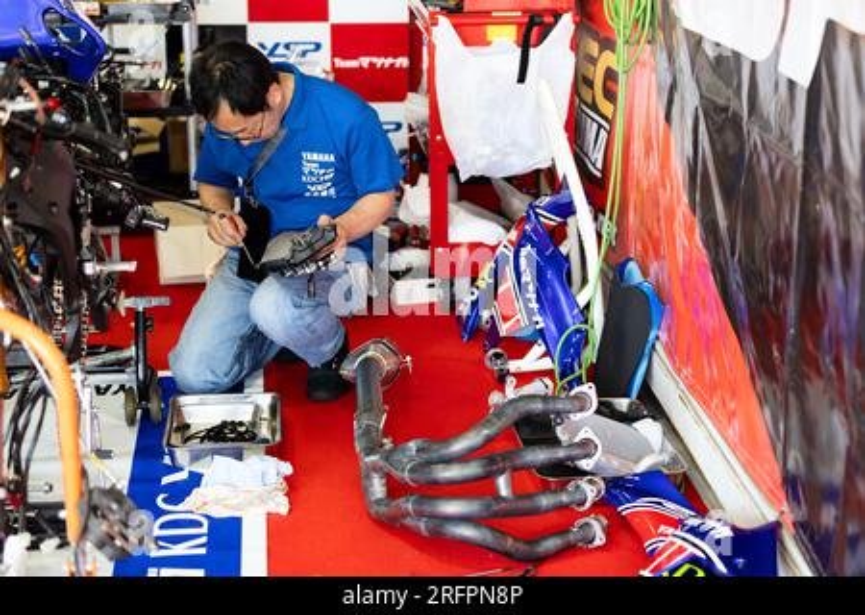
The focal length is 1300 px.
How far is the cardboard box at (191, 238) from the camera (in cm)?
484.0
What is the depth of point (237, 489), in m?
3.369
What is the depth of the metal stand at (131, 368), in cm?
374.2
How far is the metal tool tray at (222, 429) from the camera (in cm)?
374.2
